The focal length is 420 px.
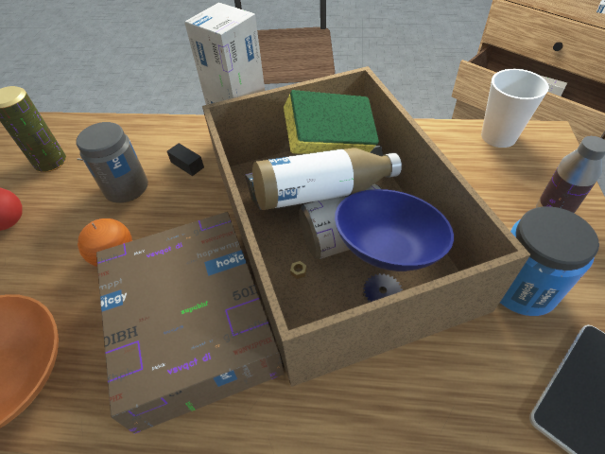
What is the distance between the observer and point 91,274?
57.5 cm

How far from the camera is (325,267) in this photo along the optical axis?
0.562 m

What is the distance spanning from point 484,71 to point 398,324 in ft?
4.171

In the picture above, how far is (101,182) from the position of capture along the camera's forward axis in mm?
617

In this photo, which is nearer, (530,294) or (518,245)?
(518,245)

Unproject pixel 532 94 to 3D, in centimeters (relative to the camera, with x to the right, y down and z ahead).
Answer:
(36.1, -20.8, 66.2)

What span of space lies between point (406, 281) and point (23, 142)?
0.613 m

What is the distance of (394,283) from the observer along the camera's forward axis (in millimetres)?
532

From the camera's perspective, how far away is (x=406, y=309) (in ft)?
1.366

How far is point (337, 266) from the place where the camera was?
0.562 meters

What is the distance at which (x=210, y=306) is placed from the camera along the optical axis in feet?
1.519

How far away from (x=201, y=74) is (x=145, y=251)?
0.283 meters

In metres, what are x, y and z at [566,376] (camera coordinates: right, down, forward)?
(0.284, 0.161, 0.453)

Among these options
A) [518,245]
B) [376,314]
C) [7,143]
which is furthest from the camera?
[7,143]

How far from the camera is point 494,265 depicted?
0.415 m

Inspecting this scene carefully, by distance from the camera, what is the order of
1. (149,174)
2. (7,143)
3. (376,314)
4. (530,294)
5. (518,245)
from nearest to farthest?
(376,314) → (518,245) → (530,294) → (149,174) → (7,143)

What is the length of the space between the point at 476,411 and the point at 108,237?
0.478 meters

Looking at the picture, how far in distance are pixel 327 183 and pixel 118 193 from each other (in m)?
0.335

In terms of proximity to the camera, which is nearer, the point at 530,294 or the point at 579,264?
the point at 579,264

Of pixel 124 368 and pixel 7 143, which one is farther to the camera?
pixel 7 143

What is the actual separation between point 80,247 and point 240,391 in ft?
0.910

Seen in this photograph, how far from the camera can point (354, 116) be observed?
0.558 m

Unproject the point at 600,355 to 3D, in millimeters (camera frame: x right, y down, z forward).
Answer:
(329, 141, 467)
